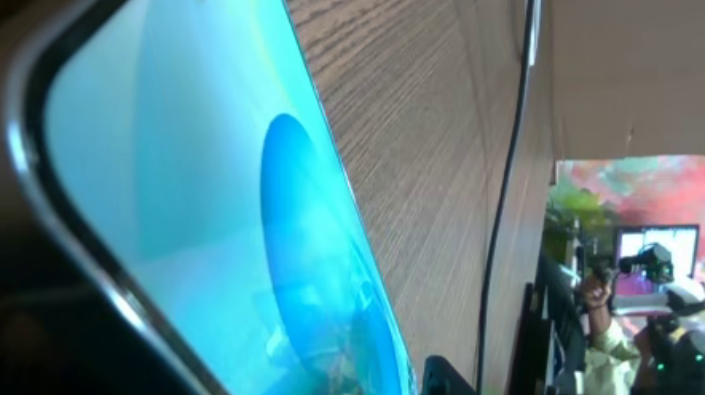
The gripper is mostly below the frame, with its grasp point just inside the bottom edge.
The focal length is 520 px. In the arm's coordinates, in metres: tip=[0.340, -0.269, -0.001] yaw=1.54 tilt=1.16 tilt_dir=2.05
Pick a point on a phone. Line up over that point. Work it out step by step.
Phone: at (133, 169)
Spot straight below the gripper: (347, 383)
Offset right in the picture: about -0.048 m
Offset up in the picture: about 0.037 m
Picture right, in the arm's axes = (cos(yaw), sin(yaw)) = (cos(1.54), sin(1.54)) = (0.031, 1.000)
Picture up, in the arm's axes = (-sin(yaw), cos(yaw)) = (-1.000, 0.031)
Move = offset right * picture right + offset up * picture up = -0.048 * (0.031, 1.000) + 0.037 * (-1.000, 0.031) = (-0.038, -0.047) m
New position = tip + move = (0.340, -0.269) + (-0.038, -0.047) = (0.302, -0.316) m
Length of the move = sqrt((-0.038)^2 + (-0.047)^2) = 0.060 m
Lined up already (within 0.02 m)? 0.060 >= 0.02, so no
